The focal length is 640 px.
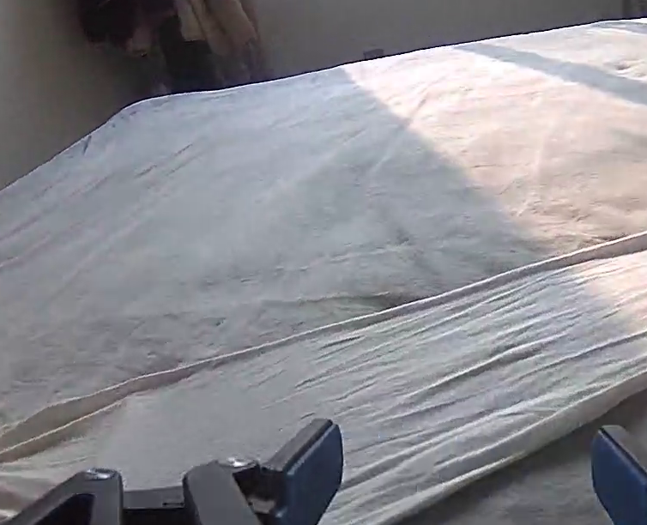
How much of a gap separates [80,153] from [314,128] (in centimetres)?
77.1

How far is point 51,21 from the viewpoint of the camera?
7.369ft

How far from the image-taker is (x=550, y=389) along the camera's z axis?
11.49 inches

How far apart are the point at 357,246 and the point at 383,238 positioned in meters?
0.022

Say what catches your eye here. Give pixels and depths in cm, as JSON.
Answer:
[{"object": "trouser leg", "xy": [547, 329], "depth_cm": 33.5}]

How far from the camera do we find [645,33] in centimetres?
107.0

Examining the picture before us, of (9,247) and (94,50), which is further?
(94,50)

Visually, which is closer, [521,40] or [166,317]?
[166,317]

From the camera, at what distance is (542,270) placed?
395 mm

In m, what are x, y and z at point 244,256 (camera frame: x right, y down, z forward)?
(-0.071, -0.006, 0.570)

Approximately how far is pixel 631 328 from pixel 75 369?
0.394 metres

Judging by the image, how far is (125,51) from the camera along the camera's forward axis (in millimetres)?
2466

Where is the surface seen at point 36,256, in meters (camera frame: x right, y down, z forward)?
(-0.386, -0.009, 0.793)

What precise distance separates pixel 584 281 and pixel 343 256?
20.0 centimetres

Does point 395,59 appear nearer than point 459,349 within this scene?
No

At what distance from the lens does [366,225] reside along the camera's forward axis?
54.9 centimetres

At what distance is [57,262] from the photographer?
2.397ft

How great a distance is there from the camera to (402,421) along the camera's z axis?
306 mm
